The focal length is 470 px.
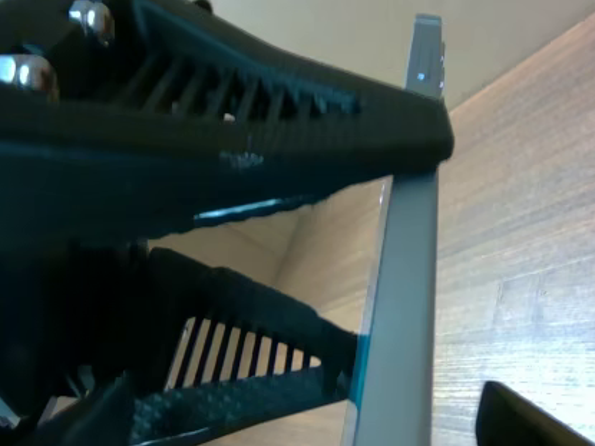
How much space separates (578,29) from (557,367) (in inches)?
13.42

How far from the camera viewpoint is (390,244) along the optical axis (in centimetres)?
6.9

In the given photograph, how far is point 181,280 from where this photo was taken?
0.143 m

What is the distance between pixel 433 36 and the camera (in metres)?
0.115

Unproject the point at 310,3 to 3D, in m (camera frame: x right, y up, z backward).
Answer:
(0.016, 0.258, -0.551)

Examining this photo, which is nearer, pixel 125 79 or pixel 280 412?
pixel 125 79

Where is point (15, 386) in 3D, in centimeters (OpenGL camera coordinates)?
(-5.7, -3.3, -9.3)

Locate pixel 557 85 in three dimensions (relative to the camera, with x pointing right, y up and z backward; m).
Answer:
(0.243, 0.129, -0.432)

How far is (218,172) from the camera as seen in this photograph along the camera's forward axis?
0.063 m

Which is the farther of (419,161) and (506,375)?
(506,375)

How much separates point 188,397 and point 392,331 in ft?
0.239

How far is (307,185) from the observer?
6.8cm

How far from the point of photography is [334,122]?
7.1cm

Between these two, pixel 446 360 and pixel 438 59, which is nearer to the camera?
pixel 438 59

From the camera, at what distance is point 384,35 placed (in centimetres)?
55.0

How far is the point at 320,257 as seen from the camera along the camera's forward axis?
765mm

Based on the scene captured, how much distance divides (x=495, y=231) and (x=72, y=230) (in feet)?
1.294

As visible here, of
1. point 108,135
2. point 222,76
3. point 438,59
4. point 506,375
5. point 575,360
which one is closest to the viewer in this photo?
point 108,135

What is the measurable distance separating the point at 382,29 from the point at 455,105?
139mm

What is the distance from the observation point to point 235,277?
144 mm

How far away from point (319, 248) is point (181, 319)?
2.165 feet

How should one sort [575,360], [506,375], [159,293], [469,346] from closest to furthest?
[159,293], [575,360], [506,375], [469,346]

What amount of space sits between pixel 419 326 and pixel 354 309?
51.4 centimetres
